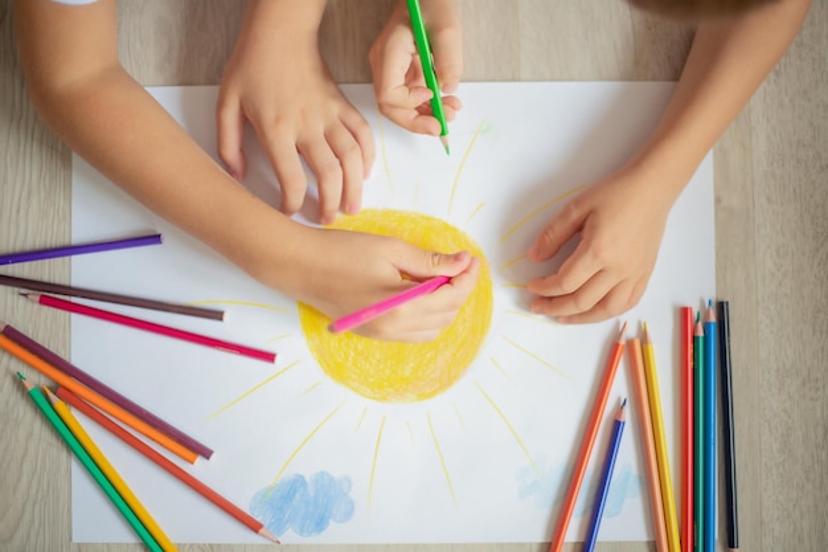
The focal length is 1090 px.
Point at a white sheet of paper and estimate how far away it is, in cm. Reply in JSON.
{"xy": [347, 432], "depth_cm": 71.7}
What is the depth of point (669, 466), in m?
0.71
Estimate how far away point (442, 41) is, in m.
0.70
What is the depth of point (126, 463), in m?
0.72
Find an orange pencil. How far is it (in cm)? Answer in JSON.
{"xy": [165, 463], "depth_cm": 71.6}
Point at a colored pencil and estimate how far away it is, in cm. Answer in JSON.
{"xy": [151, 326], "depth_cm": 72.2}
